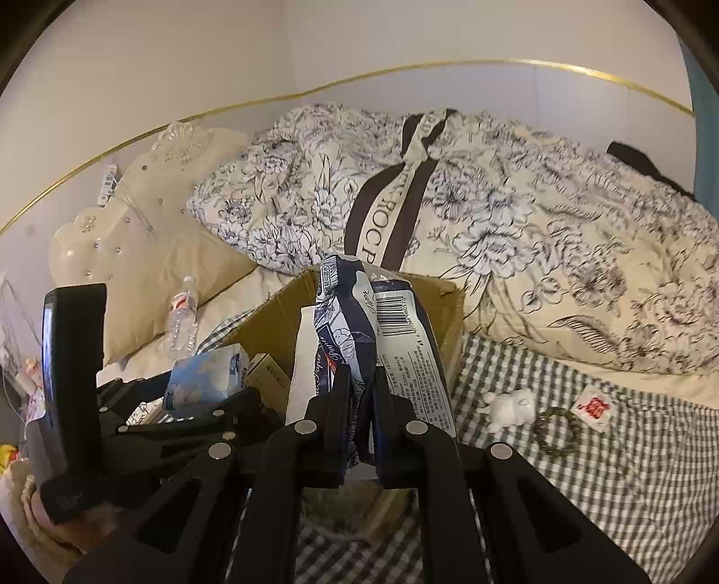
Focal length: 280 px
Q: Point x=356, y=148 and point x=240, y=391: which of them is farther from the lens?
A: I think point x=356, y=148.
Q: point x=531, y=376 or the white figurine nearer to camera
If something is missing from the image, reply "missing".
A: The white figurine is closest.
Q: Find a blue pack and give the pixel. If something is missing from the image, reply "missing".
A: x=207, y=375
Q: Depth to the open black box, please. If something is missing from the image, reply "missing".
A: missing
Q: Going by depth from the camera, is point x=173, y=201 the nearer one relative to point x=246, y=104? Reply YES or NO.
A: YES.
